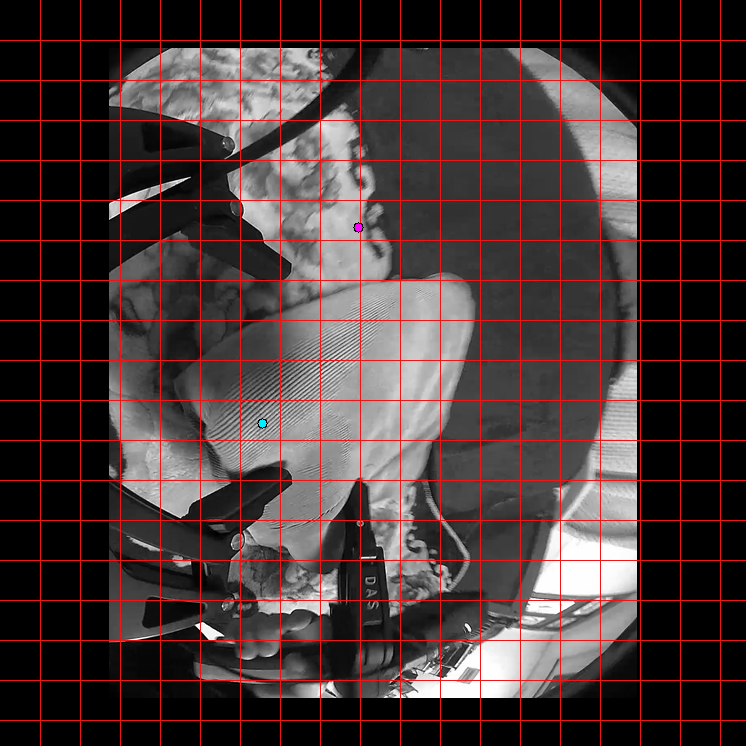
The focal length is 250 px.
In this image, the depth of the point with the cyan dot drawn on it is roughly 4 in.
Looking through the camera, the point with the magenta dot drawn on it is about 10 in away.
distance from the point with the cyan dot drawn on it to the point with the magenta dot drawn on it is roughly 10 in
